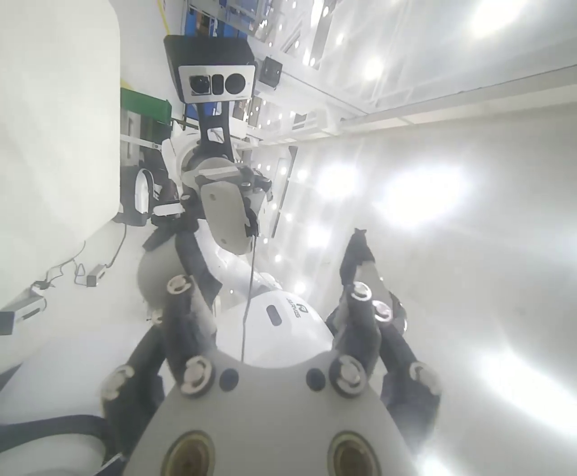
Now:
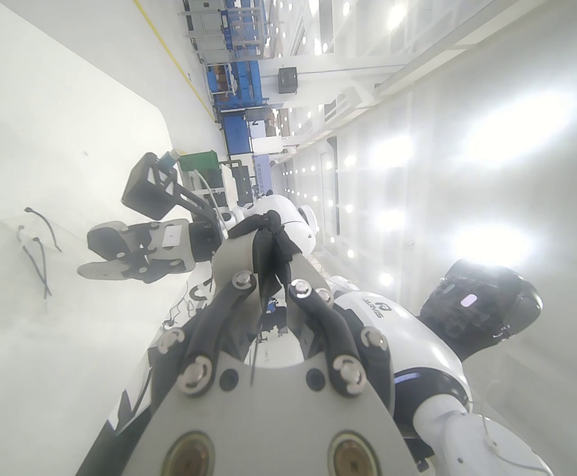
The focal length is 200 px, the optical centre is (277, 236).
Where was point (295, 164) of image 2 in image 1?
[252, 156]
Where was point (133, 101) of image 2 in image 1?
out of view
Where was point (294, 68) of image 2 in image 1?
[280, 64]
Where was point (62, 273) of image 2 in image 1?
out of view
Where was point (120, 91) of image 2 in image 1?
out of view
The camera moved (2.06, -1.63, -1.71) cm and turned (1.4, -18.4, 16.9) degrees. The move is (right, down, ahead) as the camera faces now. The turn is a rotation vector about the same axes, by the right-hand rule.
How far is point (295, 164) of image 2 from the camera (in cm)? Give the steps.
Same point in image 1: (252, 156)
Lens distortion: small
With the camera's turn undone = (252, 156) rotated by (-1.4, 18.4, -16.9) degrees = (294, 163)
Parallax in x = 294 − 295 = -1 px, too small to triangulate
Estimated depth ≈ 744.1 cm
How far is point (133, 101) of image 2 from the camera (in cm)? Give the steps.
Same point in image 1: out of view, so can't triangulate
Estimated depth ≈ 49.5 cm
